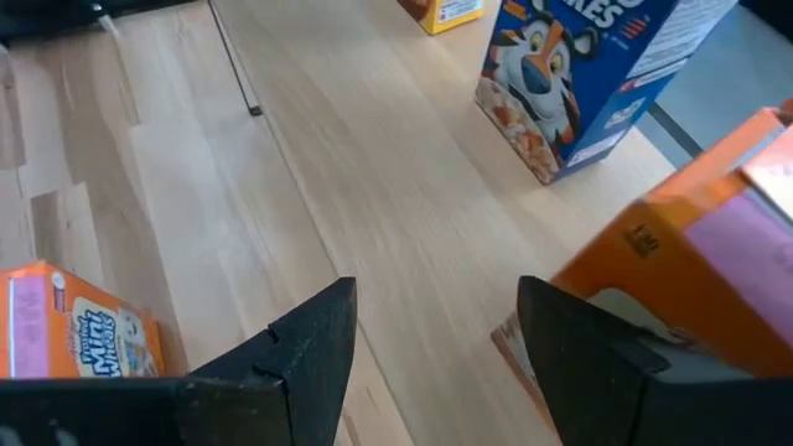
Operator: Which way along the image's horizontal axis does the orange box @ column 76, row 335 need to go to meet the blue box @ column 585, row 57? Choose left or right.
1: left
2: right
Robot: 2
Operator: Assuming the blue box @ column 585, row 57 stays put, should the orange box @ column 76, row 335 be carried down or up in the picture to reach it?
1: up
2: down
Robot: 1
